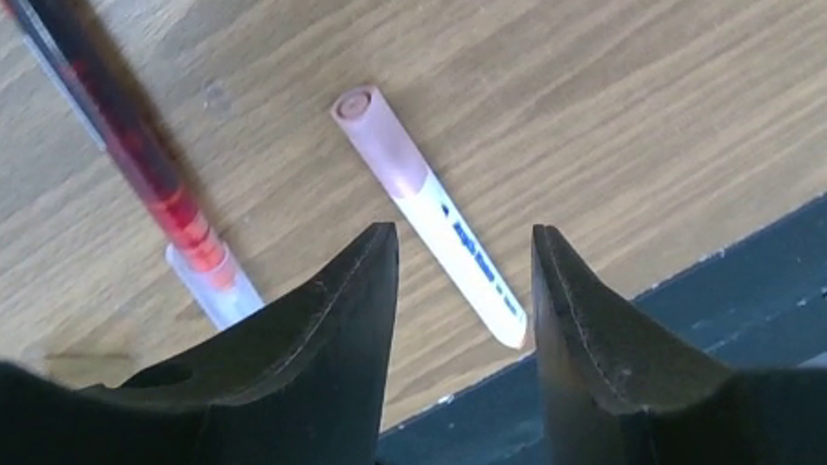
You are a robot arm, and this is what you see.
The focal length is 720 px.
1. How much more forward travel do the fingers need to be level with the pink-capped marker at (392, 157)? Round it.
Looks like 3 cm.
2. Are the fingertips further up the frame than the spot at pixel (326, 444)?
Yes.
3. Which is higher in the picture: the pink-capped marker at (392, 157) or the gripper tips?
In the picture, the pink-capped marker at (392, 157) appears higher than the gripper tips.
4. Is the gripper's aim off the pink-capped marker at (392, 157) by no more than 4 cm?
Yes.
